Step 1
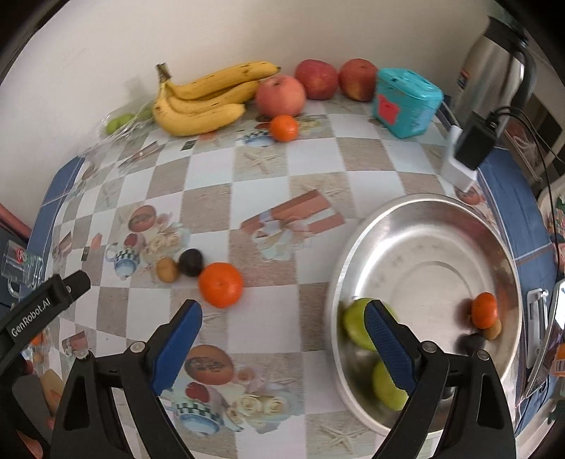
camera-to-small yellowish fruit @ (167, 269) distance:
19cm
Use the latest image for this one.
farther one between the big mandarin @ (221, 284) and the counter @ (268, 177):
The counter
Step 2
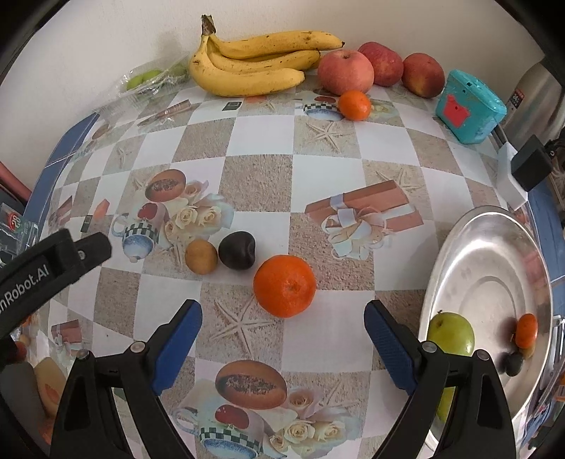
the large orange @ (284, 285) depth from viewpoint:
12cm
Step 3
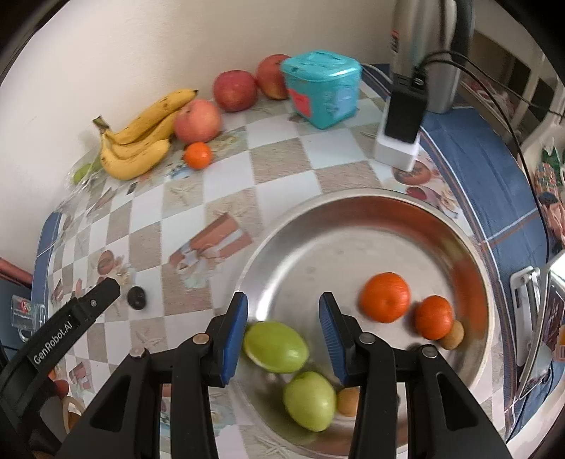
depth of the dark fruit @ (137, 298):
20cm
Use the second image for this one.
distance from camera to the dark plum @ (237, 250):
15cm
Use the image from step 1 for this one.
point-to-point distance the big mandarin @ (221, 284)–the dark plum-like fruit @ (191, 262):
5cm
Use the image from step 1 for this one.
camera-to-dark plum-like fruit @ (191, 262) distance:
19cm
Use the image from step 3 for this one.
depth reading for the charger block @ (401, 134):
18cm
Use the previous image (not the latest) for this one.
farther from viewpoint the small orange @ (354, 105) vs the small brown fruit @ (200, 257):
The small orange
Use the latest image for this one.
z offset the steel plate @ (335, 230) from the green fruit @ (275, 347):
5cm
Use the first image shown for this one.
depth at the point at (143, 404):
4cm
